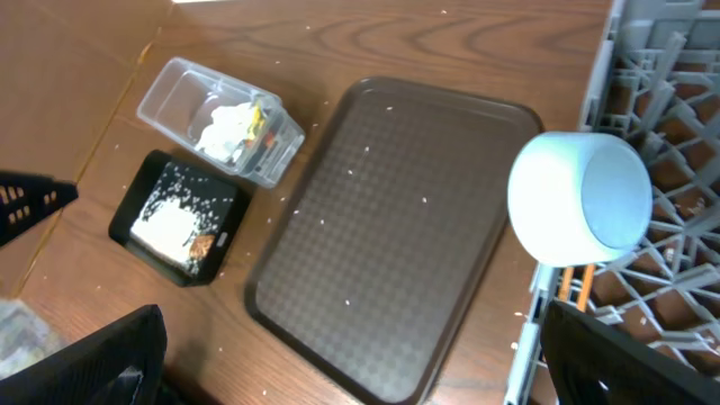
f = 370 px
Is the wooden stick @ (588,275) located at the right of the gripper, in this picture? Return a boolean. true
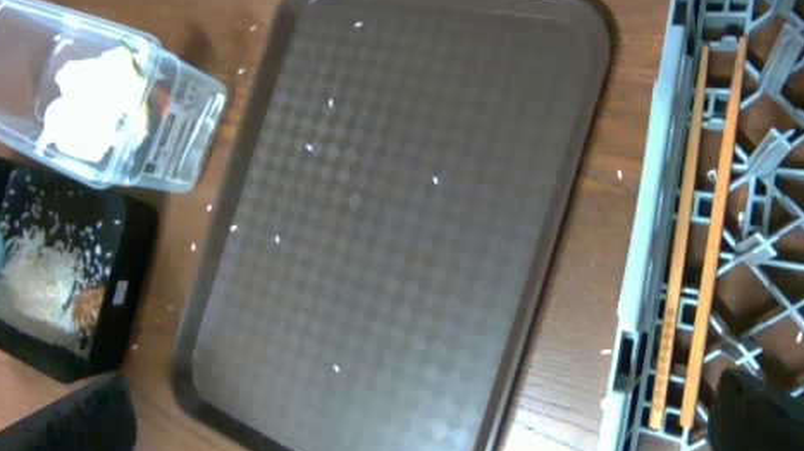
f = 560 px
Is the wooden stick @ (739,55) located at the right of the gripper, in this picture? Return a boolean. true
